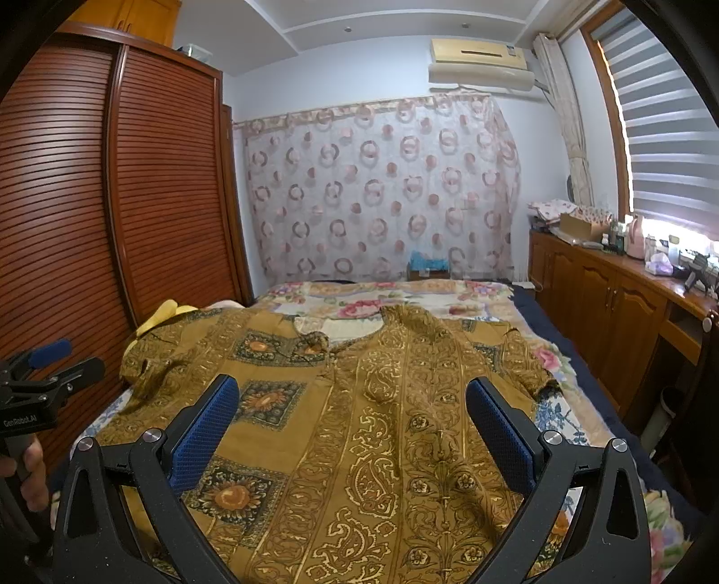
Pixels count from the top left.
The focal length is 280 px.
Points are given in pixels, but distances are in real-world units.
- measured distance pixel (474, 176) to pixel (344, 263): 128cm
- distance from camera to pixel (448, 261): 211cm
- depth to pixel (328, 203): 216cm
